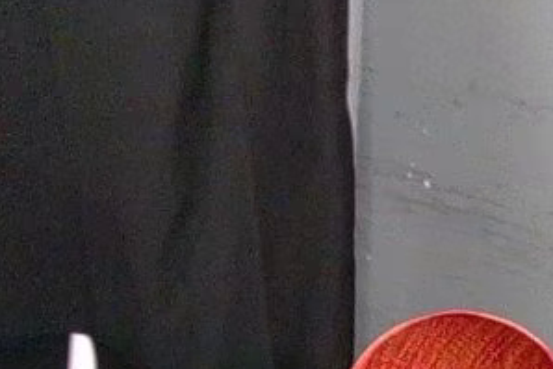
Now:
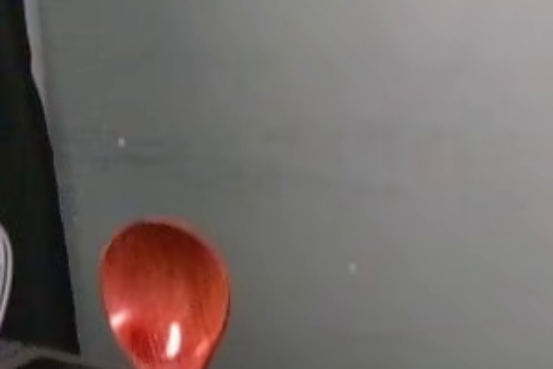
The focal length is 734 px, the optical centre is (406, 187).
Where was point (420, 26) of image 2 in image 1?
out of view
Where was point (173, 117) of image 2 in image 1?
[489, 169]
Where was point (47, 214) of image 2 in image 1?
[341, 249]
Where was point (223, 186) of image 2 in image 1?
[536, 262]
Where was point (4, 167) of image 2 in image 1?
[306, 195]
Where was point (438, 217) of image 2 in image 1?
out of view
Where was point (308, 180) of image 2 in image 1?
out of view
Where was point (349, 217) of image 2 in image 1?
out of view
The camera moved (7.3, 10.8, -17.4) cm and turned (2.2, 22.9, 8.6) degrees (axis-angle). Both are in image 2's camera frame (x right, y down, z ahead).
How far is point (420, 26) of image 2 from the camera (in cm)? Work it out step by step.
Same point in image 1: out of view, so can't triangulate
Depth ≈ 79.7 cm
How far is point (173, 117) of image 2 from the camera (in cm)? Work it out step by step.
Same point in image 1: (489, 169)
Lens distortion: small
With the camera's turn undone = (489, 169) rotated by (-2.2, -22.9, -8.6) degrees = (189, 207)
Parallax in y = 207 - 117 = 90 px
Pixels from centre = 207 - 187 = 20 px
Depth = (focal length · move down - pixels from centre · move ahead) / parallax = (734 · 10.8 - 20 · (-17.4)) / 90 = (7927.2 - (-348)) / 90 = 8275.2 / 90 = 91.9 cm
